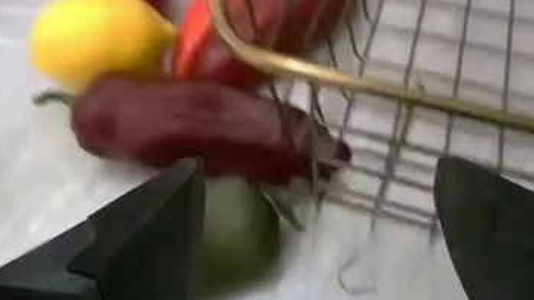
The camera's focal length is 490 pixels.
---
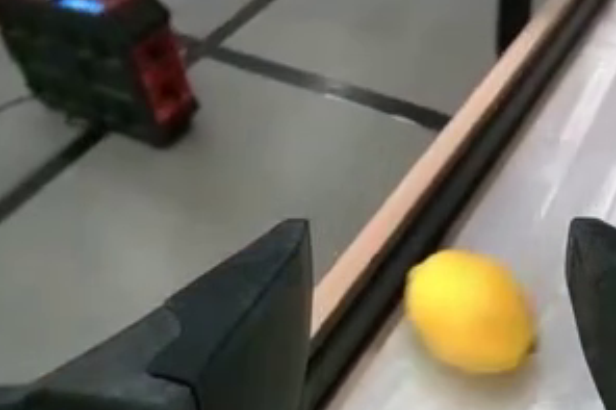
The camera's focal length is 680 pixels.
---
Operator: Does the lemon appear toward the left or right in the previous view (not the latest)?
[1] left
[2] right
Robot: 1
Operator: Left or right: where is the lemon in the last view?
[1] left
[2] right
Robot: 2
